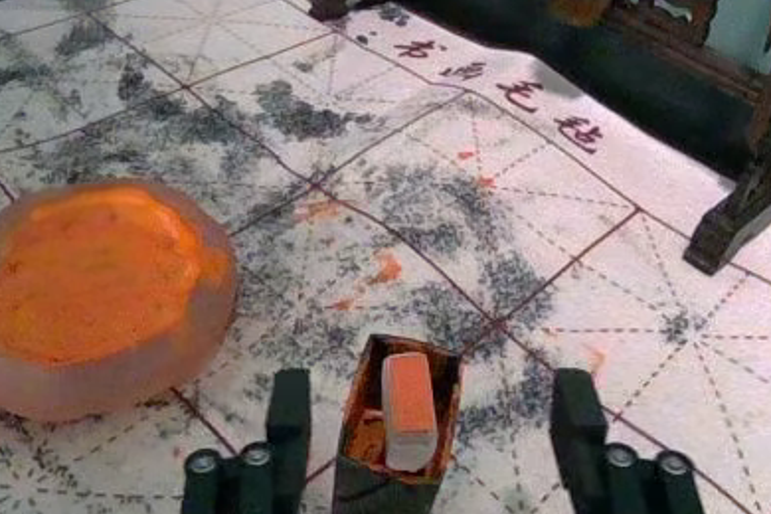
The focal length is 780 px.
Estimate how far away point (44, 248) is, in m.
0.270
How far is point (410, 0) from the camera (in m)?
0.479
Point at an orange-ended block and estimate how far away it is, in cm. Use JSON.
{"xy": [406, 416], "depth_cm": 16.7}
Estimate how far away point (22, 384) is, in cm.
22.7
